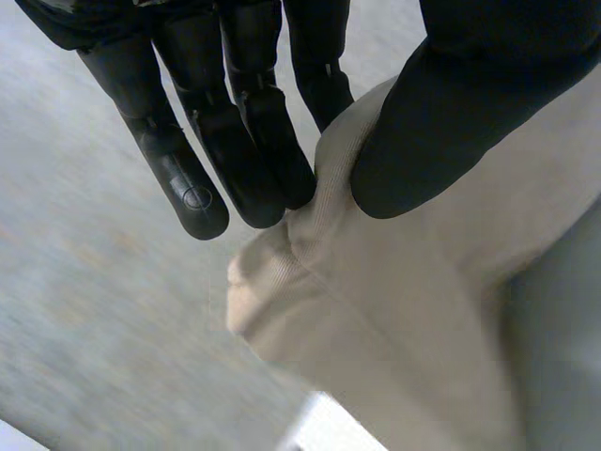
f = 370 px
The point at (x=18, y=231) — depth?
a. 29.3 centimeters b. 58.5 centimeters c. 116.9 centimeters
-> b
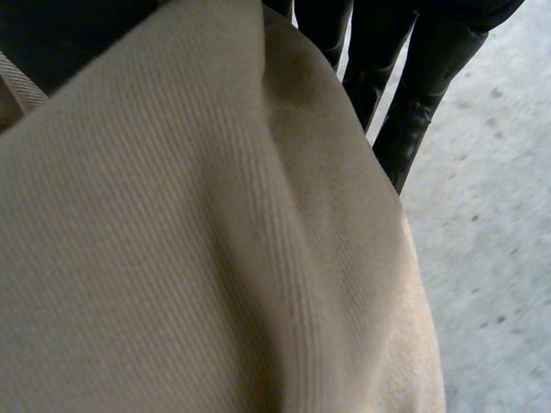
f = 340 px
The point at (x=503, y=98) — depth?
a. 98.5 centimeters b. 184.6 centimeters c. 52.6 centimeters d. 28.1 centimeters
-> c
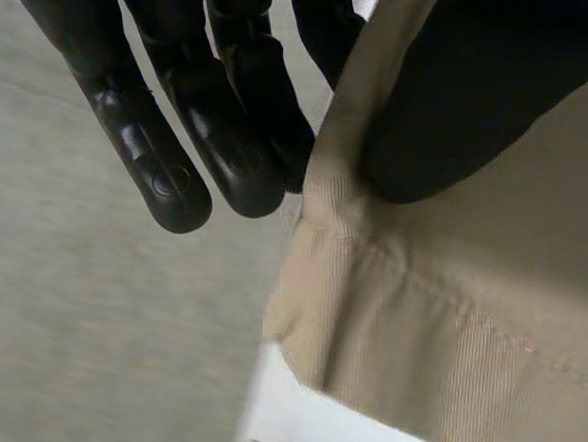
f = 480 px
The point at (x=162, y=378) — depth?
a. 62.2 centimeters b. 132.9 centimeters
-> a
